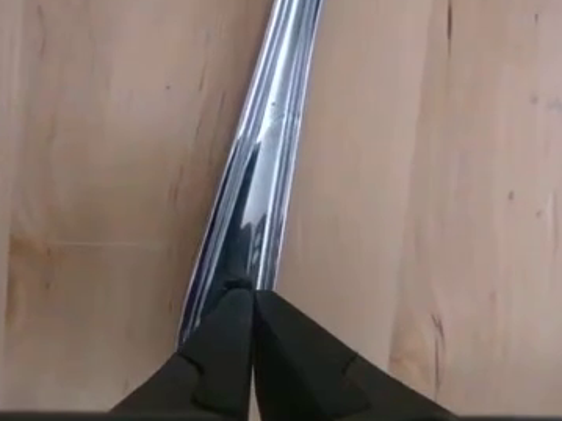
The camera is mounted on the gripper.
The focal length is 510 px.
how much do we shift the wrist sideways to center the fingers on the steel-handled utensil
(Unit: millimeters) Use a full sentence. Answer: The side offset from the fingertips to the steel-handled utensil works out to 3 mm left.
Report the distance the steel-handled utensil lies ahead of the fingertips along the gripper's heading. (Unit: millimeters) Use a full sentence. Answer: The forward offset of the steel-handled utensil from the gripper's fingertips along the gripper's pointing direction is 7 mm.
